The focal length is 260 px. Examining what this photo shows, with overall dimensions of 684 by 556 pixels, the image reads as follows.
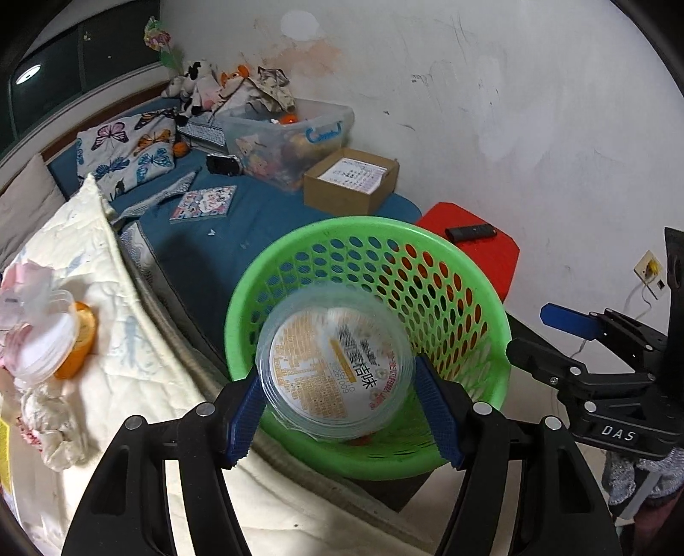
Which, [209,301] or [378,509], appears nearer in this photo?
[378,509]

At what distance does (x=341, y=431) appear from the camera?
0.301ft

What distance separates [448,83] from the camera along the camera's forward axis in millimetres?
506

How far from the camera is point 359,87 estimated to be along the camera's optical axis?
66.9 cm

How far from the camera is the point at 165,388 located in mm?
135

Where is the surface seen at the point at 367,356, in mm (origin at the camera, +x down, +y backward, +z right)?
(26, -104, 11)

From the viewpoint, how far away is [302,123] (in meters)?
0.63

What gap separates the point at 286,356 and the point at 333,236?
0.739ft

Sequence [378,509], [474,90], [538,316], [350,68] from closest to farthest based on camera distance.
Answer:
[378,509]
[474,90]
[350,68]
[538,316]

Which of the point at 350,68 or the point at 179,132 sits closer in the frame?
the point at 350,68

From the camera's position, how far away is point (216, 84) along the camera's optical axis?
90.2 centimetres

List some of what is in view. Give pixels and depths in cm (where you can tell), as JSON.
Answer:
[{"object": "clear plastic cup", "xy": [336, 364]}, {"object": "green perforated basket", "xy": [453, 261], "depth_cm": 28.2}]

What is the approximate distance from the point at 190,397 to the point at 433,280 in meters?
0.29

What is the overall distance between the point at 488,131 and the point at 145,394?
2.726ft

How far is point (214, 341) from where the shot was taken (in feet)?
1.60

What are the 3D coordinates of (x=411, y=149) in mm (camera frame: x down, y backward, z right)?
(-444, -722, 222)

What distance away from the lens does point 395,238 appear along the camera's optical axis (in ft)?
1.01

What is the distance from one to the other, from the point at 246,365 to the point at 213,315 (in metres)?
0.39
